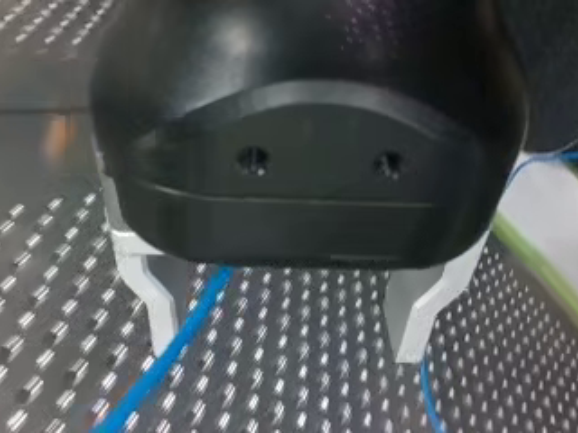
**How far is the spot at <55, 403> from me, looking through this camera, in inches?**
8.4 inches

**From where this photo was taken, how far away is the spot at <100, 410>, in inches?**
8.7 inches

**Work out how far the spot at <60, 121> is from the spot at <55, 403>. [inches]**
5.9 inches

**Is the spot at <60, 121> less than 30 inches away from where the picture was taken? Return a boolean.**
True

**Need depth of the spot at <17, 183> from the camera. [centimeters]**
26.1 centimeters

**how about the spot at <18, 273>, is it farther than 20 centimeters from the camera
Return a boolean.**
True

